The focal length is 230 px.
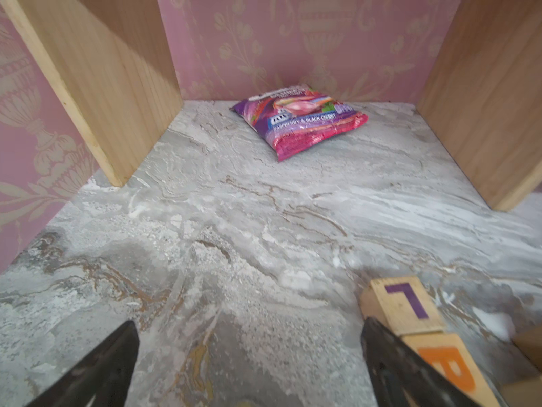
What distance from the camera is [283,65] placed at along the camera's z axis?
0.387m

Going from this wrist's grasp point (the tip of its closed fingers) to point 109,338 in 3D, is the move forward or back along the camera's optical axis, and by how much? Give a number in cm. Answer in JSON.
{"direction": "back", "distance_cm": 1.9}

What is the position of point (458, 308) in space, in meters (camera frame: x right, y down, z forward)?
(0.127, 0.066, 0.168)

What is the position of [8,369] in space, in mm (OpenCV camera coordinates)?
(-169, 100, 133)

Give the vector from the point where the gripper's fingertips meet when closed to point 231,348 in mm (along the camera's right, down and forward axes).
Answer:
(-17, 38, 51)

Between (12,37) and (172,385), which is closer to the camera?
(172,385)

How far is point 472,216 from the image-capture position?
8.77 inches

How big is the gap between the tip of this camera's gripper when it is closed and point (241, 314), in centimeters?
7.0

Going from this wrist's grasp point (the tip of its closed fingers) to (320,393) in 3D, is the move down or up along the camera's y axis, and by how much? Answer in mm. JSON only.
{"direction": "down", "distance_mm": 52}

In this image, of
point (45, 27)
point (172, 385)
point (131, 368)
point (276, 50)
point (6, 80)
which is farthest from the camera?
point (276, 50)

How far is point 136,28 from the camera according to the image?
0.252 meters

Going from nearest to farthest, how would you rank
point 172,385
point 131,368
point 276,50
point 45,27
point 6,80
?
point 131,368 < point 172,385 < point 45,27 < point 6,80 < point 276,50

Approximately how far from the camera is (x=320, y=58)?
37.7cm

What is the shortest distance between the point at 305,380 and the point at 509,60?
0.972 ft

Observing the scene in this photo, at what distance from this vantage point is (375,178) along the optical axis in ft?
0.841

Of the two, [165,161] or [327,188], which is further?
[165,161]

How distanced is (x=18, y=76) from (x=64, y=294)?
9.24 inches

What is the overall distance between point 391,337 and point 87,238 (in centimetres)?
24.3

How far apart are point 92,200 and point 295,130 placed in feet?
0.779

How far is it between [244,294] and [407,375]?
0.115 meters

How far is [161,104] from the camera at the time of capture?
31.6 centimetres

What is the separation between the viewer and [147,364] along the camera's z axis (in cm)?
13.9

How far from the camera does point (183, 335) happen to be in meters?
0.151

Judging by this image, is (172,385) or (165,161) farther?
(165,161)

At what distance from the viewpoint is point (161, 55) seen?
31.0cm

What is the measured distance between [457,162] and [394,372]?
271mm

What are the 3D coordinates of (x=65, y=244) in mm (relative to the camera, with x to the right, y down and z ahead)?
(-190, 35, 195)
